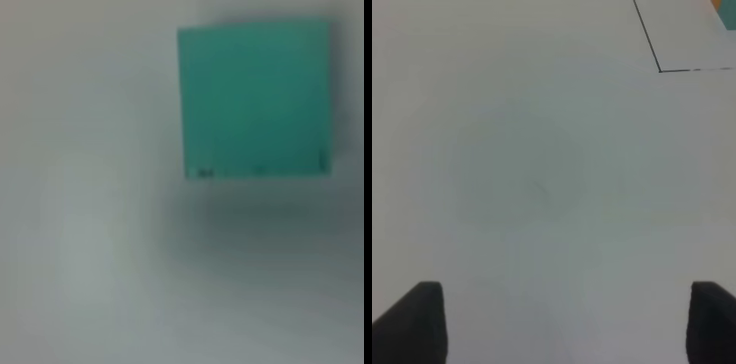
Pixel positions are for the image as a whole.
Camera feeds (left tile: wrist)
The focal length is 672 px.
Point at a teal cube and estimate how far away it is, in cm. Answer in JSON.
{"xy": [257, 99], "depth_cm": 18.4}
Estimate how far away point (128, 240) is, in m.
0.229
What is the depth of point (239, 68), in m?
0.184
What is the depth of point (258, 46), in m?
0.183
